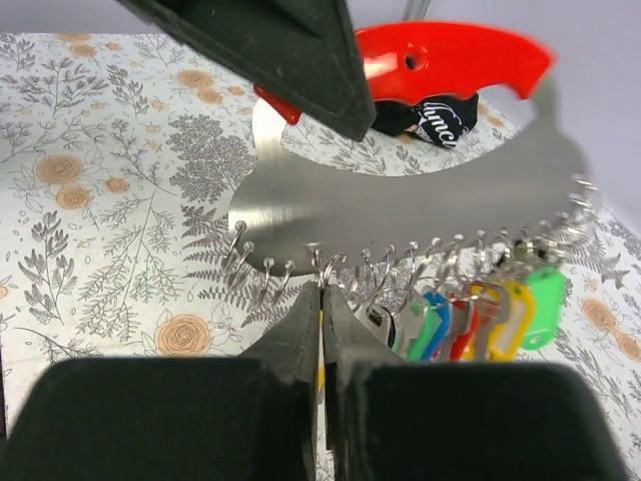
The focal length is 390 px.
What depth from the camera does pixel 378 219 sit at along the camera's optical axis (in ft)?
0.497

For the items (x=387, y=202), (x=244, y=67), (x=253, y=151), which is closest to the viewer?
(x=244, y=67)

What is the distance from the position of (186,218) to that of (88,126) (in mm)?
163

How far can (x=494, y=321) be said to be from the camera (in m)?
0.161

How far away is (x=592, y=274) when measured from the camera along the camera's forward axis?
1.511ft

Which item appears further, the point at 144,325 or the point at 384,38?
the point at 144,325

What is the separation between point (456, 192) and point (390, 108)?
0.389 meters

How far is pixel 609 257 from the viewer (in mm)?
490

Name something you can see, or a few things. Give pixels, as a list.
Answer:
- keyring (401, 205)

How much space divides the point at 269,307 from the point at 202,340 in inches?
2.38

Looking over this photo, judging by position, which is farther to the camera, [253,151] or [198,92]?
[198,92]

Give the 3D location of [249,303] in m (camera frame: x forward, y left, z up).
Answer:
(0.330, 0.063, -0.049)

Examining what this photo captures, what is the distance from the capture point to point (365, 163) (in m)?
0.485

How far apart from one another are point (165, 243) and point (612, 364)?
444 millimetres

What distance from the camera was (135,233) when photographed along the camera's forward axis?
0.345m

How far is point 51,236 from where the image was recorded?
32.4 centimetres

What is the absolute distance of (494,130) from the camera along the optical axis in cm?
61.9

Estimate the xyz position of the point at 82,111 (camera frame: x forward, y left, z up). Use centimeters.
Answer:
(42.3, 26.4, 14.5)
